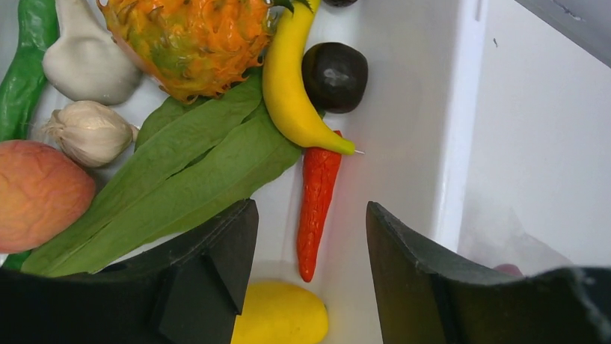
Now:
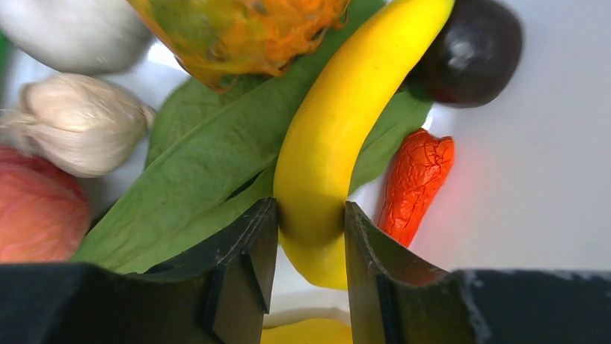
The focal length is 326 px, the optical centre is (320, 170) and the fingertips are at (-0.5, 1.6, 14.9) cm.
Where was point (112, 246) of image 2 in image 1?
[110, 206]
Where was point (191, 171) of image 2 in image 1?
[164, 152]
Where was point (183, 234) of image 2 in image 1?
[159, 188]
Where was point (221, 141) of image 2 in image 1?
[183, 133]
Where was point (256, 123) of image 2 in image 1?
[206, 123]
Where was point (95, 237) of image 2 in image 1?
[98, 200]
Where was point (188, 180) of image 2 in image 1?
[162, 157]
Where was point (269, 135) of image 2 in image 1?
[216, 129]
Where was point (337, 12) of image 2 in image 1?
[252, 53]
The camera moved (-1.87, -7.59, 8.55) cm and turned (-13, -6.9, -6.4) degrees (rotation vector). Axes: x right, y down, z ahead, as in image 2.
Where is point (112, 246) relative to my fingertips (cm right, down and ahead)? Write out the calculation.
Match in image 1: (110, 206)
Lens distortion: small
With the camera's turn undone = (110, 206) rotated by (13, 6.9, 6.4) degrees = (162, 112)
Shift in y = 112 - 246 = -134 px
Pixels from centre = 112 - 170 = -58 px
Depth = (focal length · move down - pixels from centre · move ahead) / shift = (326 · (-7.59) - (-58) · 8.55) / (-134) = (-2474.34 - (-495.9)) / (-134) = -1978.44 / (-134) = 14.8 cm
Right of the camera = (x - centre x) · depth / focal length = (112 - 320) · 14.8 / 326 = -9.4 cm
Down from the camera = (y - centre y) · depth / focal length = (246 - 170) · 14.8 / 326 = 3.5 cm
From the fingertips = (right, down, depth) - fingertips = (-9.4, 3.5, 14.8) - (-0.5, 1.6, 14.9) = (-8.9, 1.9, -0.1) cm
Is that point where the fingertips would close? no
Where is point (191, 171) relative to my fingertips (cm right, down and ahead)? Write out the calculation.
Match in image 1: (164, 152)
Lens distortion: small
With the camera's turn undone = (164, 152) rotated by (13, 6.9, 6.4) degrees = (211, 63)
Shift in y = 63 - 171 = -108 px
Pixels from centre = 63 - 170 = -107 px
Depth = (focal length · move down - pixels from centre · move ahead) / shift = (326 · (-7.59) - (-107) · 8.55) / (-108) = (-2474.34 - (-914.85)) / (-108) = -1559.49 / (-108) = 14.4 cm
Right of the camera = (x - centre x) · depth / focal length = (191 - 320) · 14.4 / 326 = -5.7 cm
Down from the camera = (y - centre y) · depth / focal length = (171 - 170) · 14.4 / 326 = 0.0 cm
From the fingertips = (right, down, depth) - fingertips = (-5.7, 0.0, 14.4) - (-0.5, 1.6, 14.9) = (-5.2, -1.6, -0.5) cm
Is that point where the fingertips would close? no
